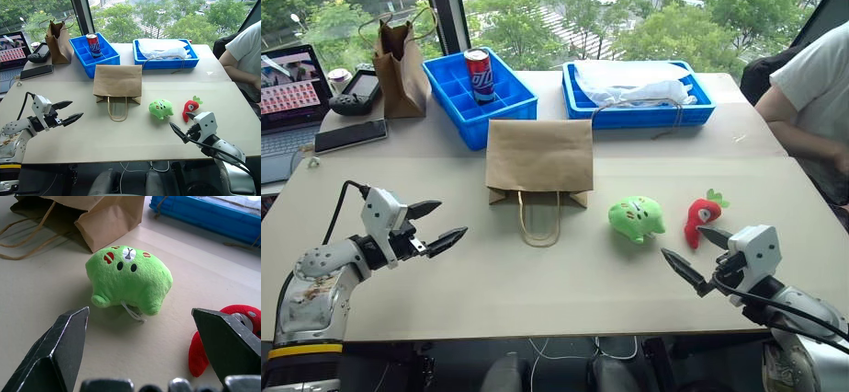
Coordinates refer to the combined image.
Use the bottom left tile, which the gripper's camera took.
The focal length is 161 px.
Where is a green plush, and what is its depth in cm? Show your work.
Location: (128, 277)
Opposite edges: (85, 267), (166, 294)
Apparent size = √((166 − 85)² + (294 − 267)²) = 85 px
True size ≈ 9.8 cm
Depth = focal length × true size / apparent size = 161 × 9.8 / 85 = 18.6 cm
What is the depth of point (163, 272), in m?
0.177
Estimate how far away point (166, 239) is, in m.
0.307
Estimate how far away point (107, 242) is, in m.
0.277
